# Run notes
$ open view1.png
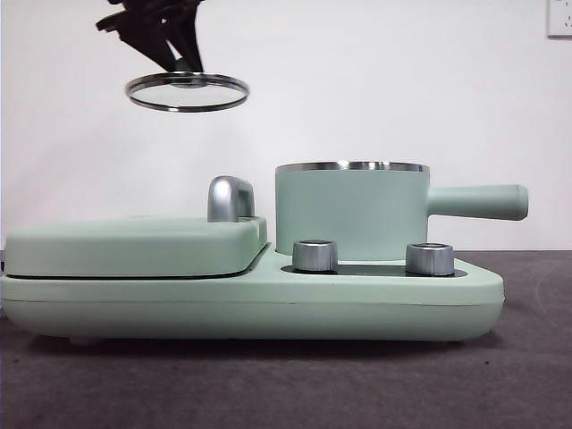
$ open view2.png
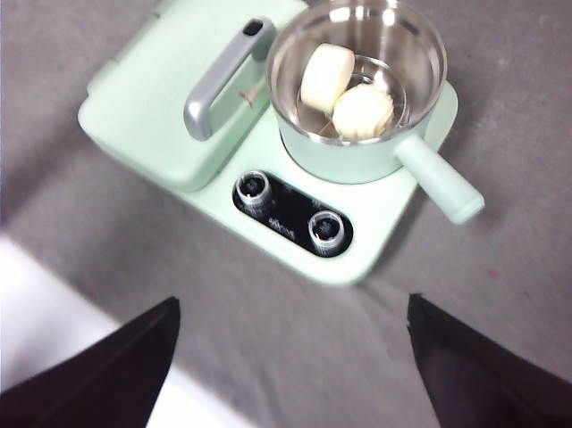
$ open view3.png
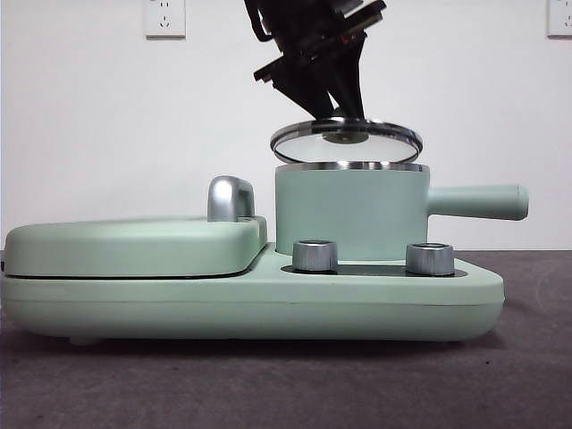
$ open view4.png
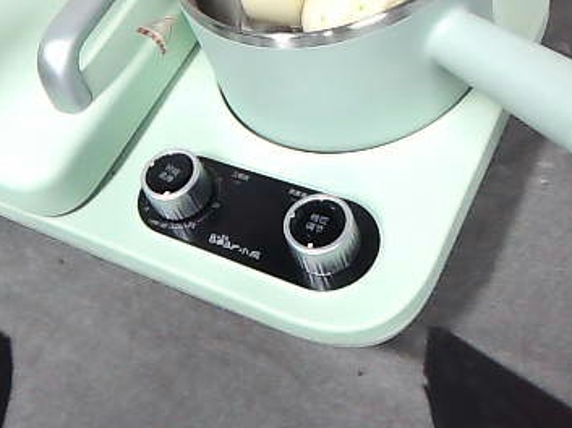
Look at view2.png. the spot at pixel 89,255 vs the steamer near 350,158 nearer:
the steamer near 350,158
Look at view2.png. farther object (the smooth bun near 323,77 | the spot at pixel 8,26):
the spot at pixel 8,26
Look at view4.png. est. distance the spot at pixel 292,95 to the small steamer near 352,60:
3.7 cm
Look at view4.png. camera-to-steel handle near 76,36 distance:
37.1 cm
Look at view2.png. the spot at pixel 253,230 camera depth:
40.3 cm
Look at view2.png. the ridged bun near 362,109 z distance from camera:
35.9 cm
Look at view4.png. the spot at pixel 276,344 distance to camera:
39.2 cm
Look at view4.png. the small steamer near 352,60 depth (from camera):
32.4 cm
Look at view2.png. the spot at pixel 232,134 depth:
41.8 cm
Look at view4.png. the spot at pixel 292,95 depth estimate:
34.8 cm
